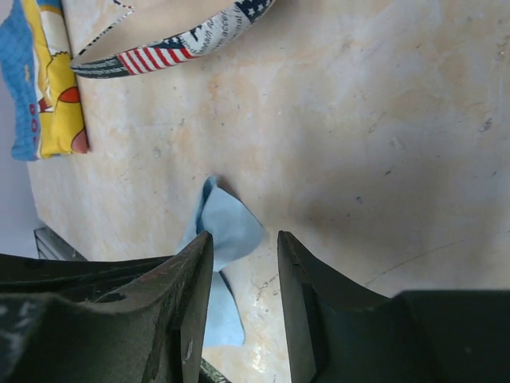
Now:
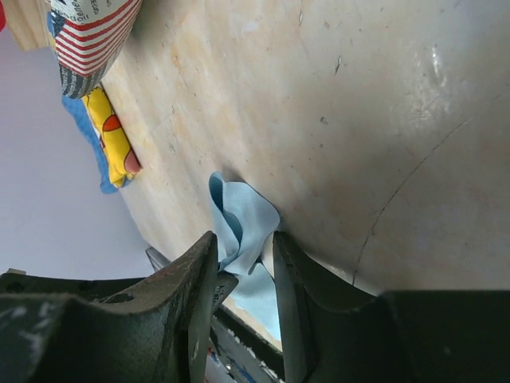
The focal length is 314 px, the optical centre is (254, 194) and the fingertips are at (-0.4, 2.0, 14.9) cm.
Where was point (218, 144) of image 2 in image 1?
[230, 173]
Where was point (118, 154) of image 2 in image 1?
[68, 129]
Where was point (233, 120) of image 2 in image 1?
[260, 163]
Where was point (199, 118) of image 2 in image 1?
[217, 144]
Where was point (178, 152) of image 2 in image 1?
[166, 158]
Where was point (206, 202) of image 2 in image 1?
[180, 213]
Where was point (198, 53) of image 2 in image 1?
[248, 97]
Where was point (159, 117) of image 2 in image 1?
[155, 120]
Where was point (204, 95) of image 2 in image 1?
[235, 129]
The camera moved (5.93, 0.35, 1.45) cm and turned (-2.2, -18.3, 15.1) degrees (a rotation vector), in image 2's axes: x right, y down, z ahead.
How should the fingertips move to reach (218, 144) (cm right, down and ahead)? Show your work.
In image 1: (230, 173)
Lens distortion: small
With the camera's turn undone = (230, 173) rotated by (2.2, 18.3, -15.1) degrees = (324, 154)
Disparity in x = 324 - 218 = 106 px
Pixels from centre = 324 - 254 = 70 px
Depth = (focal length · move right - pixels from centre · move ahead) / disparity = (314 · 5.93 - 70 · 1.45) / 106 = (1862.02 - 101.5) / 106 = 1760.52 / 106 = 16.6 cm
Right of the camera = (x - centre x) · depth / focal length = (218 - 254) · 16.6 / 314 = -1.9 cm
Down from the camera = (y - centre y) · depth / focal length = (144 - 194) · 16.6 / 314 = -2.6 cm
From the fingertips = (right, down, depth) - fingertips = (-1.9, -2.6, 16.6) - (-0.4, 2.0, 14.9) = (-1.5, -4.6, 1.7) cm
Between the fingers? no
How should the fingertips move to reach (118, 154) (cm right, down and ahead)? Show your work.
In image 1: (68, 129)
Lens distortion: small
With the camera's turn undone = (68, 129) rotated by (2.2, 18.3, -15.1) degrees = (174, 158)
Disparity in x = 174 - 118 = 56 px
Pixels from centre = 174 - 254 = -80 px
Depth = (focal length · move right - pixels from centre · move ahead) / disparity = (314 · 5.93 - (-80) · 1.45) / 56 = (1862.02 - (-116)) / 56 = 1978.02 / 56 = 35.3 cm
Right of the camera ≈ -15.5 cm
Down from the camera ≈ -4.5 cm
From the fingertips = (right, down, depth) - fingertips = (-15.5, -4.5, 35.3) - (-0.4, 2.0, 14.9) = (-15.1, -6.5, 20.4) cm
Between the fingers? no
